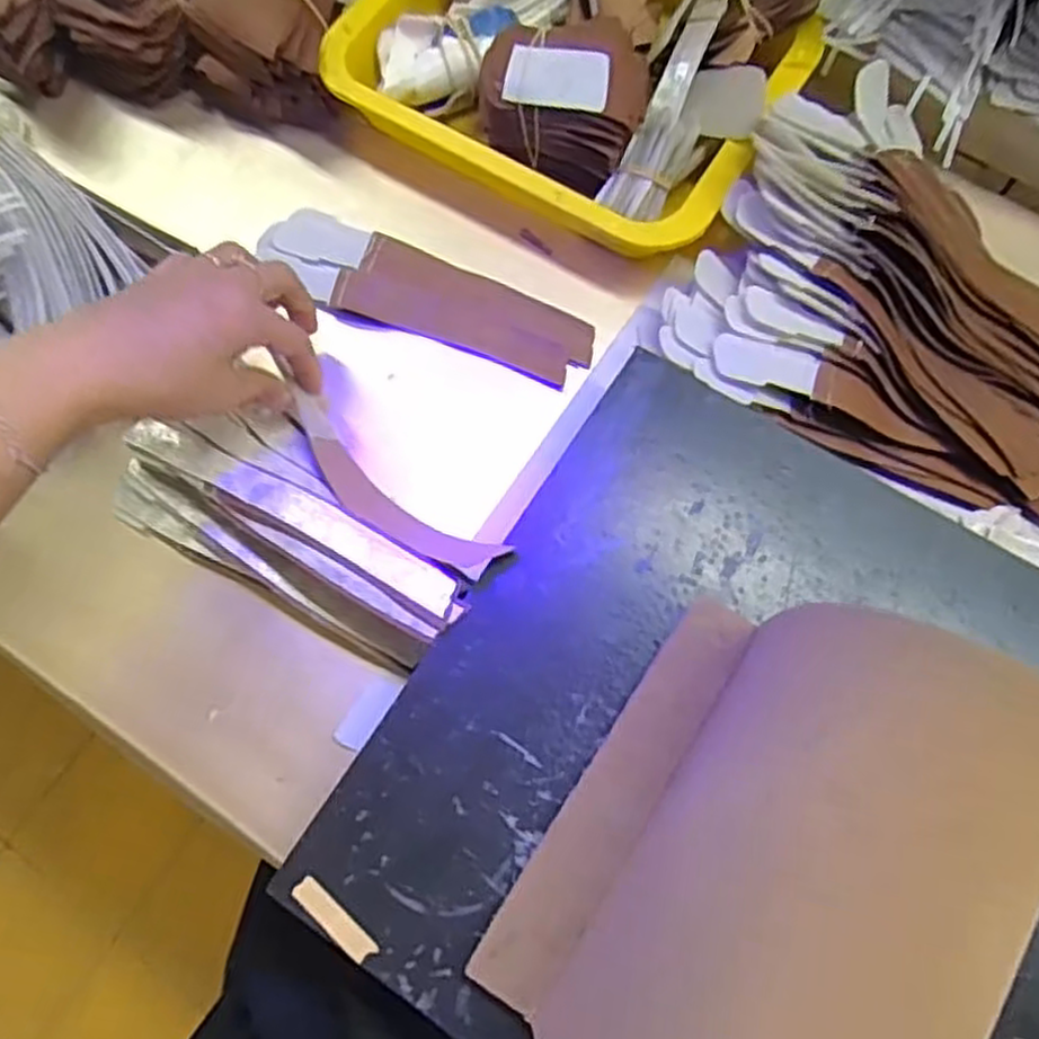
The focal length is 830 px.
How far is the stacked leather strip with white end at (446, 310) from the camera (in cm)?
48.0
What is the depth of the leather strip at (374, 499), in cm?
42.3
